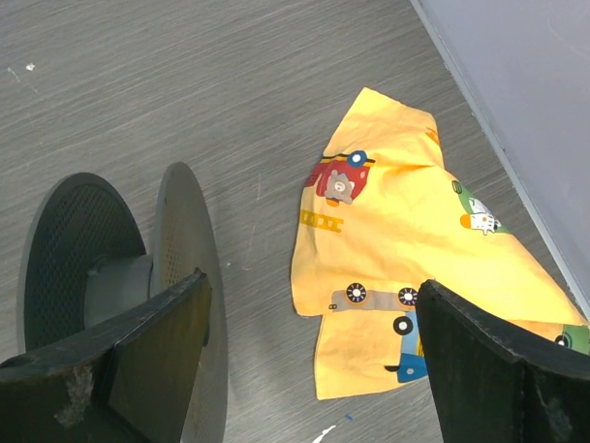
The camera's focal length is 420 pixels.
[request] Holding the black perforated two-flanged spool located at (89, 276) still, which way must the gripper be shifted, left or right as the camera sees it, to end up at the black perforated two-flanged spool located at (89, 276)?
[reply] left
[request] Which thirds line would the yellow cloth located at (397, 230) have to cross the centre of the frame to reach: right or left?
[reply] left
